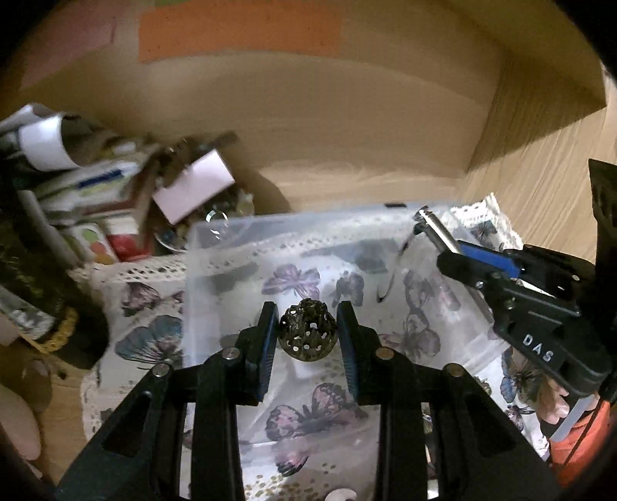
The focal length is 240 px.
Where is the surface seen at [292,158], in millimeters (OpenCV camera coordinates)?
(-20, -112, 278)

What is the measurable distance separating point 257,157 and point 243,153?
1.8 centimetres

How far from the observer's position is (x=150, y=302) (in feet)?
0.582

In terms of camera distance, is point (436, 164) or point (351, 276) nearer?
point (351, 276)

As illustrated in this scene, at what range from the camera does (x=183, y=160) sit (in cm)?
16.9

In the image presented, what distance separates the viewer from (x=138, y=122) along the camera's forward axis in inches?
6.91

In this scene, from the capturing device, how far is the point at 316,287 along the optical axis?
232mm

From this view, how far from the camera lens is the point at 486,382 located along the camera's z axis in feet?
0.540

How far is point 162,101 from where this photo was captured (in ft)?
0.567

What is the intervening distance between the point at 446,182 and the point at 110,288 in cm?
54.2

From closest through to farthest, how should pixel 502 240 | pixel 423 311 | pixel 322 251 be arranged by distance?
pixel 423 311 < pixel 322 251 < pixel 502 240

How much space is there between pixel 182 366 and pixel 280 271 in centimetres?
13.3

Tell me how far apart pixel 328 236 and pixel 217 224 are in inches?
5.52

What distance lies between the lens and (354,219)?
0.942 ft

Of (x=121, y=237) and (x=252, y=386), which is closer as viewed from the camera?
(x=252, y=386)

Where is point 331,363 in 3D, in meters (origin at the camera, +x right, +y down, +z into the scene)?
(0.018, 0.094, 0.178)

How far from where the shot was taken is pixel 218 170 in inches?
7.36

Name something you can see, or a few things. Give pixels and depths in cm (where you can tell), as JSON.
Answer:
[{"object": "small bronze openwork ball", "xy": [307, 330], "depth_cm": 10.7}, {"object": "cylinder", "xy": [432, 224], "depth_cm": 15.7}, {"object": "open clear plastic box", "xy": [216, 231]}]
